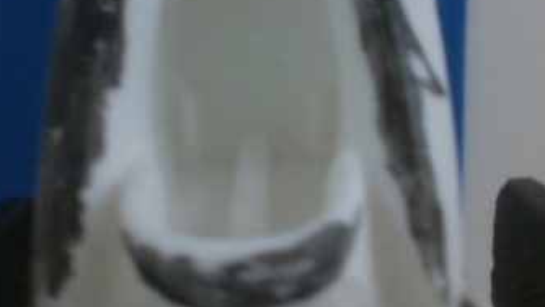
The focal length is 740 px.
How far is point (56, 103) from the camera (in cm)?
13.2
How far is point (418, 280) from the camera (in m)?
0.125
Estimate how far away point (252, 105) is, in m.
0.136
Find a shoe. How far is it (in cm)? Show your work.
Position in the image: (252, 12)
Edge pixels: (54, 60), (444, 60)
Span in the image = 444 - 54 = 390 px
True span ≈ 7.1 cm
Distance = focal length · true span / span in the image = 740 · 7.1 / 390 = 13.5 cm
